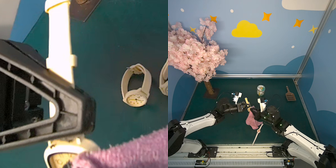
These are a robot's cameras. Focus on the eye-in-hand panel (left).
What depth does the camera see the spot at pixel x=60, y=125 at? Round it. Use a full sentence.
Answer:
The spot at pixel x=60, y=125 lies at roughly 10 centimeters from the camera.
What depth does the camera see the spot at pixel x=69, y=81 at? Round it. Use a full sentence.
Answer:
The spot at pixel x=69, y=81 lies at roughly 10 centimeters from the camera.
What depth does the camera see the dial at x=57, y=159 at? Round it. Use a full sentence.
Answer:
The dial at x=57, y=159 lies at roughly 11 centimeters from the camera.
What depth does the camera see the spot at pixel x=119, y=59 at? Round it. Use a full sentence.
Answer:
The spot at pixel x=119, y=59 lies at roughly 42 centimeters from the camera.
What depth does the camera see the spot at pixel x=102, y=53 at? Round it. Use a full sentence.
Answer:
The spot at pixel x=102, y=53 lies at roughly 46 centimeters from the camera.
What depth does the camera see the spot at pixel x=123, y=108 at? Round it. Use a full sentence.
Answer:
The spot at pixel x=123, y=108 lies at roughly 36 centimeters from the camera.
